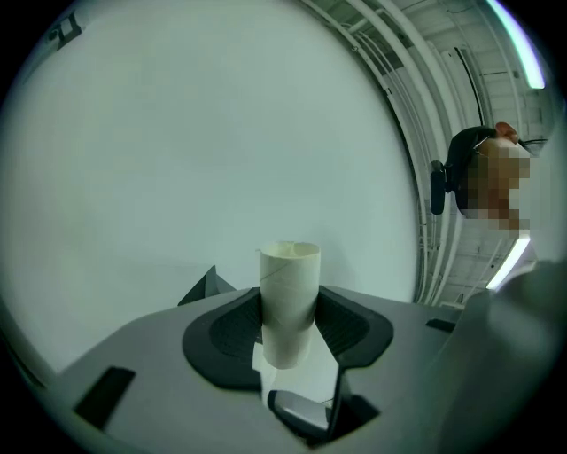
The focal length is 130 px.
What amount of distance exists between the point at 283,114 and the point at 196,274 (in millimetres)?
353

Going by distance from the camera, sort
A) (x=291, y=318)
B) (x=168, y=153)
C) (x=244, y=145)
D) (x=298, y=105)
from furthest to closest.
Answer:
(x=298, y=105), (x=244, y=145), (x=168, y=153), (x=291, y=318)

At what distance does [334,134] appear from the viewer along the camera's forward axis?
332mm

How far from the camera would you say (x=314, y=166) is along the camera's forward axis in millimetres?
296

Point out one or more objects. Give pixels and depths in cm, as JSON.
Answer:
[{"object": "bare off-white tube", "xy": [290, 285], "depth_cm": 7.4}]

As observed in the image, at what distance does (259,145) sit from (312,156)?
132 millimetres

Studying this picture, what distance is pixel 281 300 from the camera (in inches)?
3.11

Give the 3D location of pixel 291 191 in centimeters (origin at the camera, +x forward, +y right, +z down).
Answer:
(26.5, 1.5, -6.7)

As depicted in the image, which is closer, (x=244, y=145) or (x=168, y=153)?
(x=168, y=153)

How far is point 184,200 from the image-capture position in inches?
6.65

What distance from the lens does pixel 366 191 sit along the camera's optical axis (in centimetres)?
43.1

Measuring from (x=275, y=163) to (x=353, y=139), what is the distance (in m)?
0.339

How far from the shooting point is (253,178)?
0.223 m

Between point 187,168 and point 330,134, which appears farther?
point 330,134

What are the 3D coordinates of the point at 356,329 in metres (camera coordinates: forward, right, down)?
(0.049, 0.034, 0.049)

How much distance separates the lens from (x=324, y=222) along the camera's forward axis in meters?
0.322

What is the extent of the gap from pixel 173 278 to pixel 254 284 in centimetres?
13.8

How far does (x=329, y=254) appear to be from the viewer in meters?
0.341
